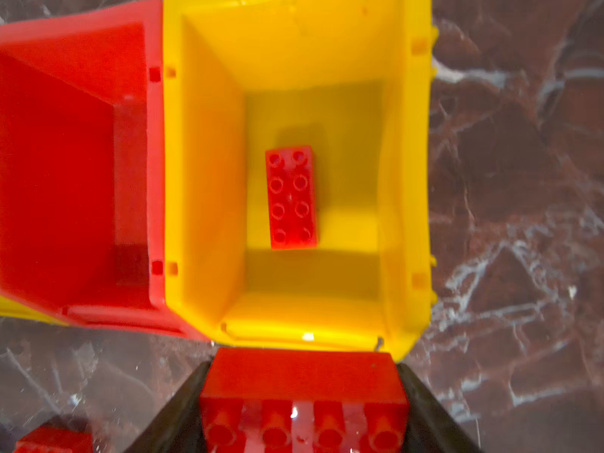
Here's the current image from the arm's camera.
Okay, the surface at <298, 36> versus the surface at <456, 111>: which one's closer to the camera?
the surface at <298, 36>

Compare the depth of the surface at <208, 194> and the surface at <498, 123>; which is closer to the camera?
the surface at <208, 194>

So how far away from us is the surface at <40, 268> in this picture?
16.7 centimetres

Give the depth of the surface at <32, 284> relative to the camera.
16.2 centimetres

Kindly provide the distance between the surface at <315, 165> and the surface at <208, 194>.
8.0 centimetres

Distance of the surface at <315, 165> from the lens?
18.5 centimetres

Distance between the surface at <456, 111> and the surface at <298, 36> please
11.3 centimetres

